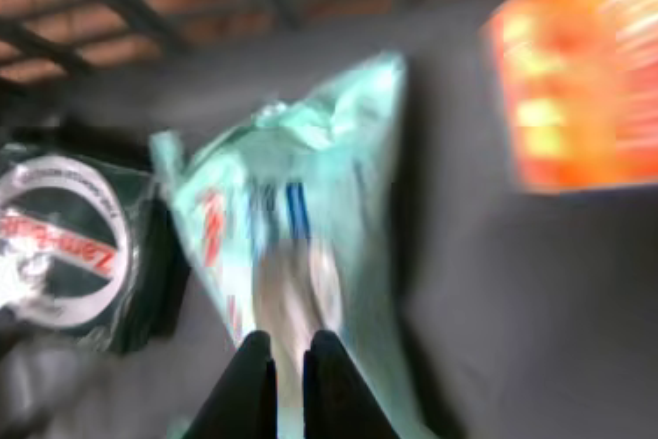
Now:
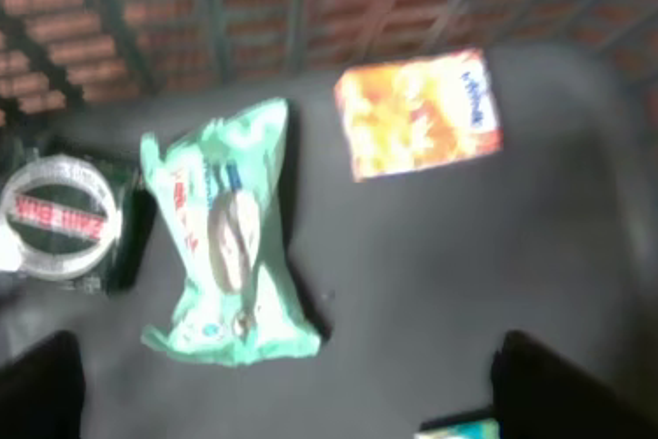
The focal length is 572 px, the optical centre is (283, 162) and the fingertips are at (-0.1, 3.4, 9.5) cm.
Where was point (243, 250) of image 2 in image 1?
[315, 331]
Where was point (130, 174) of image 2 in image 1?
[145, 188]
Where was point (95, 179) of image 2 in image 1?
[102, 193]
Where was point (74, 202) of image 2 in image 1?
[76, 224]
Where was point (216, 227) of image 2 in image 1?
[270, 291]
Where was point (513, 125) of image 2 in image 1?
out of view
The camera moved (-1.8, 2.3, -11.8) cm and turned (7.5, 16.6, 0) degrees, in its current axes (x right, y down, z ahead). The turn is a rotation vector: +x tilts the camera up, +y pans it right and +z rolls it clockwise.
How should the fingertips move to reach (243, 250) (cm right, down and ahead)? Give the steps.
Match in image 1: (315, 331)
Lens distortion: small
Without the rotation = (315, 331) rotated by (-7.5, -16.6, 0) degrees = (144, 423)
Disparity in y = 423 − 250 = 173 px
Pixels from centre = 423 − 162 = 261 px
Depth = (focal length × move down − pixels from centre × move ahead) / disparity = (572 × 2.3 − 261 × (-11.8)) / 173 = (1315.6 − (-3079.8)) / 173 = 4395.4 / 173 = 25.4 cm
Right of the camera = (x − centre x) × depth / focal length = (243 − 283) × 25.4 / 572 = -1.8 cm
Down from the camera = (y − centre y) × depth / focal length = (250 − 162) × 25.4 / 572 = 3.9 cm
From the fingertips = (right, down, depth) − fingertips = (-1.8, 3.9, 25.4) − (-0.1, 3.4, 9.5) = (-1.7, 0.5, 15.9) cm
Would the fingertips close on that exact spot? no
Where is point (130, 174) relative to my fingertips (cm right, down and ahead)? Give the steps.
Match in image 1: (145, 188)
Lens distortion: small
Without the rotation = (145, 188) rotated by (-7.5, -16.6, 0) degrees = (-54, 273)
Disparity in x = -54 − 130 = -184 px
Pixels from centre = -54 − 283 = -337 px
Depth = (focal length × move right − pixels from centre × move ahead) / disparity = (572 × (-1.8) − (-337) × (-11.8)) / (-184) = (-1029.6 − 3976.6) / (-184) = -5006.2 / (-184) = 27.2 cm
Right of the camera = (x − centre x) × depth / focal length = (130 − 283) × 27.2 / 572 = -7.3 cm
Down from the camera = (y − centre y) × depth / focal length = (174 − 162) × 27.2 / 572 = 0.6 cm
From the fingertips = (right, down, depth) − fingertips = (-7.3, 0.6, 27.2) − (-0.1, 3.4, 9.5) = (-7.2, -2.8, 17.7) cm
Would the fingertips close on that exact spot? no
